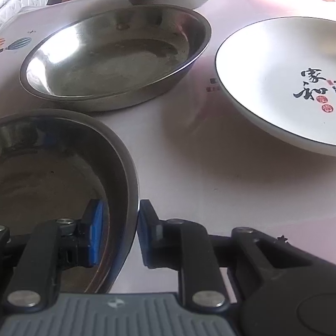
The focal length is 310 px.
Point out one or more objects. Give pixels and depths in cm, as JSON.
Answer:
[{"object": "white plate", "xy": [322, 86], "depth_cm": 24.2}]

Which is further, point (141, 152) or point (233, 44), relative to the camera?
point (233, 44)

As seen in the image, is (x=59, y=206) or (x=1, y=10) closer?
(x=59, y=206)

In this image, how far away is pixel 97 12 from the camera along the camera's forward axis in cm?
45.7

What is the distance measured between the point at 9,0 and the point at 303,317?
98.8cm

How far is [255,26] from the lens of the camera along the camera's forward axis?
0.28 metres

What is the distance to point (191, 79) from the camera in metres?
0.28

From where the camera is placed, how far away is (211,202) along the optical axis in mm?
196

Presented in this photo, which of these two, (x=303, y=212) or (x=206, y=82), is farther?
(x=206, y=82)

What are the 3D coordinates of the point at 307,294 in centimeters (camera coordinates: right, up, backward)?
(3.1, -2.8, -6.1)

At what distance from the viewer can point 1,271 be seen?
0.231 ft

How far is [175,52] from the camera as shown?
30.8 centimetres

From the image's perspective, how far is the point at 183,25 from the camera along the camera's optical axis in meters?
0.31

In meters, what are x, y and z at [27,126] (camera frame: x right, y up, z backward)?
(-0.096, 0.027, -0.198)

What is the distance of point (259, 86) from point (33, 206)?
7.74 inches

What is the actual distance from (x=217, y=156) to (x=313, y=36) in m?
0.17

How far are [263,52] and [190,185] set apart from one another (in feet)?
0.50

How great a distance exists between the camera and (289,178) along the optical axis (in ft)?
0.65
